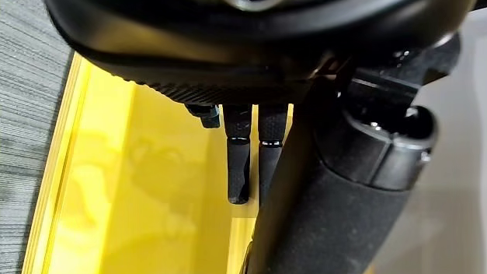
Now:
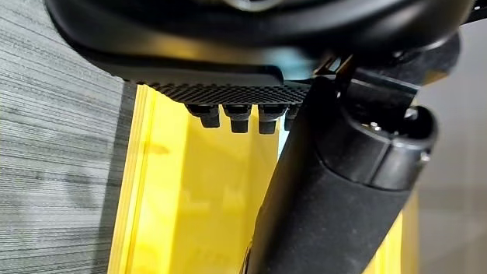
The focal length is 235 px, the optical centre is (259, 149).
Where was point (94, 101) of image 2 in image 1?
[30, 82]
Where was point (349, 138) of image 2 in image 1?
on the gripper
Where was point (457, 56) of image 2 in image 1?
on the gripper
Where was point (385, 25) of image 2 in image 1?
on the gripper
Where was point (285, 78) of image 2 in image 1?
on the gripper
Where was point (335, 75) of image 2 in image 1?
on the gripper
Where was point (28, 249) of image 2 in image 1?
out of view
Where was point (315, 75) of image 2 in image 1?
on the gripper
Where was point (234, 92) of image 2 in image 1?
on the gripper
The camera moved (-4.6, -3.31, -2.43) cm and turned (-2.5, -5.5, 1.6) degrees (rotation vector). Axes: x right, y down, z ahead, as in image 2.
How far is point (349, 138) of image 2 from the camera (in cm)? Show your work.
Match in image 1: it moves with the camera, so can't triangulate
Depth ≈ 5.5 cm
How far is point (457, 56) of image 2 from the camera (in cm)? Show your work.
Match in image 1: it moves with the camera, so can't triangulate
Depth ≈ 5.3 cm
